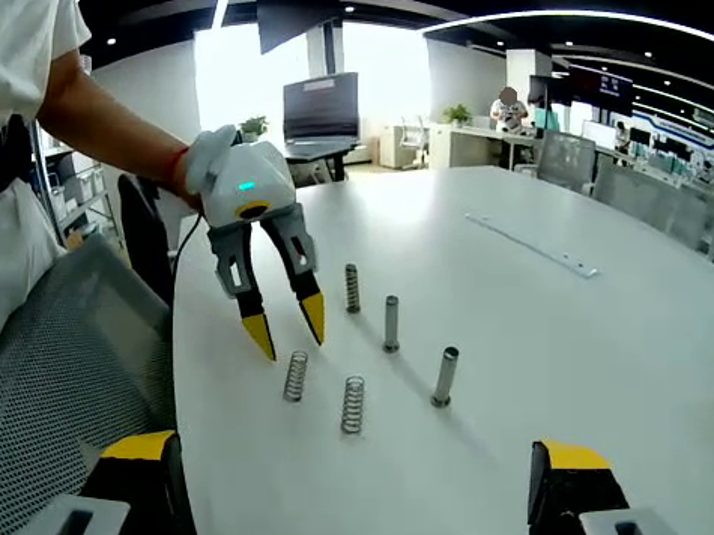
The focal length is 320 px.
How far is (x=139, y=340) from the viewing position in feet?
0.99

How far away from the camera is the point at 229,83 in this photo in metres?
3.36

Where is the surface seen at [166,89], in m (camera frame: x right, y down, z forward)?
(-2.309, -2.259, 2.975)

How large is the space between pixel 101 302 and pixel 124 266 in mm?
71

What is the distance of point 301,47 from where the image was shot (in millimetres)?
3540

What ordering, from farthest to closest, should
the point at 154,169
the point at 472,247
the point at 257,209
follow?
the point at 472,247 → the point at 154,169 → the point at 257,209

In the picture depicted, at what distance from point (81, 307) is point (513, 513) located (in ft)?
1.39

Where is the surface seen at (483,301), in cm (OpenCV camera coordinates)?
(15.6, 4.0, 37.1)

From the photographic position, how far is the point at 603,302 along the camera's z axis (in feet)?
1.16

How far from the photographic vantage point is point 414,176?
984 mm

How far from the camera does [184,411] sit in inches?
9.22

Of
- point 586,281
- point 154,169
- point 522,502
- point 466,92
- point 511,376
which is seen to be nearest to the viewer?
point 522,502

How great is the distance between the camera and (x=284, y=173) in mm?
240

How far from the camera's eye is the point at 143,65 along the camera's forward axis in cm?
269.9

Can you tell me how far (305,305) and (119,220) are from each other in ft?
12.94

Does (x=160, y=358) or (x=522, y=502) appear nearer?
(x=522, y=502)

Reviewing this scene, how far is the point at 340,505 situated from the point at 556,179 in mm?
2702

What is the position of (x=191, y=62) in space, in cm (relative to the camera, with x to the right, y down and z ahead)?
(-201.2, -261.6, 298.6)

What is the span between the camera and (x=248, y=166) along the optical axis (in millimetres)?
217

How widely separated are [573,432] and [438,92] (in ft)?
17.93

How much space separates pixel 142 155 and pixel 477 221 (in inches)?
23.06

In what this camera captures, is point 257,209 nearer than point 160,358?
Yes

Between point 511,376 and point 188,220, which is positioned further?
point 188,220
